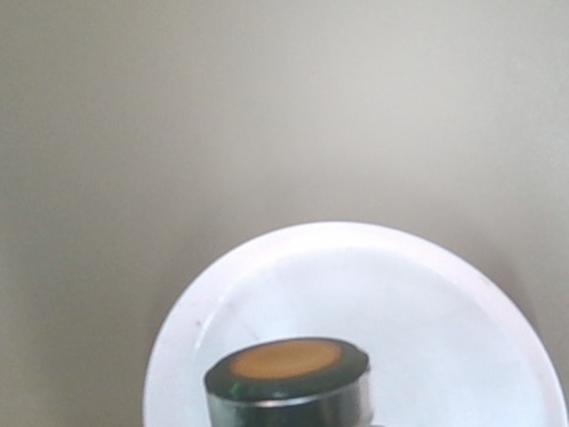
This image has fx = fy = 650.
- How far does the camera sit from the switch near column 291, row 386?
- 12 centimeters.
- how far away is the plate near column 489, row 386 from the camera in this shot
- 25 centimeters.
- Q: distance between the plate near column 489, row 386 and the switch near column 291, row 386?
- 16 centimeters.
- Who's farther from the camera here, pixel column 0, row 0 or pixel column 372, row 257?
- Pixel column 0, row 0.
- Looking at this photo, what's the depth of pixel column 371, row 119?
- 27 centimeters.
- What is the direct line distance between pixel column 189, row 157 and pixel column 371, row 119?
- 8 centimeters.
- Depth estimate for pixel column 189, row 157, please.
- 30 centimeters.
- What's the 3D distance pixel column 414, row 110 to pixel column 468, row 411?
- 13 centimeters.
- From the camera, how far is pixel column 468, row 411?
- 26 centimeters.
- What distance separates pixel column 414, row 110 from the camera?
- 26 centimeters.
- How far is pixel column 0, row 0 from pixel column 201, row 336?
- 18 centimeters.
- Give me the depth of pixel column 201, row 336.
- 29 centimeters.
